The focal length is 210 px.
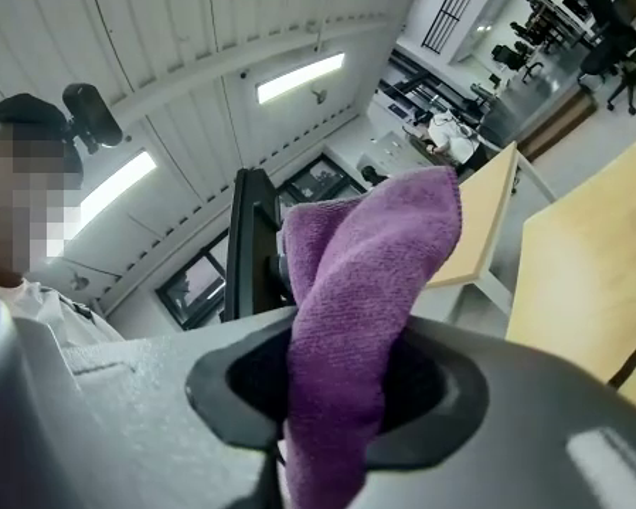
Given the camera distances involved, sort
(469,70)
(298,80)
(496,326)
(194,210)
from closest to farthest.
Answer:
1. (496,326)
2. (298,80)
3. (194,210)
4. (469,70)

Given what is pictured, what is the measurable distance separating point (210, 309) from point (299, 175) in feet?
8.001

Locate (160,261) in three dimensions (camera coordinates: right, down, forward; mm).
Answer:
(-2029, 165, 2526)

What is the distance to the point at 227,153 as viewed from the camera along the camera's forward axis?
2.228 meters

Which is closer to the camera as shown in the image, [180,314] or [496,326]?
[496,326]

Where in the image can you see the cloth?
[359,288]

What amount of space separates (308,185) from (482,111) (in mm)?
6153

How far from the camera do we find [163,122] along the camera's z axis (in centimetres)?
133.7

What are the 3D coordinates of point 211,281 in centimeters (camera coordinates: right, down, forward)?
(-147.5, 40.9, 292.3)

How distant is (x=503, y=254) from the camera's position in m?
1.532

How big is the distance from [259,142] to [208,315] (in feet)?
7.889

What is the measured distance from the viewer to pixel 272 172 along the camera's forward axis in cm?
294.0

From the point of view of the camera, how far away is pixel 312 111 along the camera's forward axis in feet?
8.970

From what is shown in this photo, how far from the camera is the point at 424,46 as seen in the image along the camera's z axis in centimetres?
463.6

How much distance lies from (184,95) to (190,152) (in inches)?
24.22

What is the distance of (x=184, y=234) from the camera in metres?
2.625

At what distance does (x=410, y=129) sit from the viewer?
3.411 meters

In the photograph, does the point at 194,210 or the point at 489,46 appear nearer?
the point at 194,210
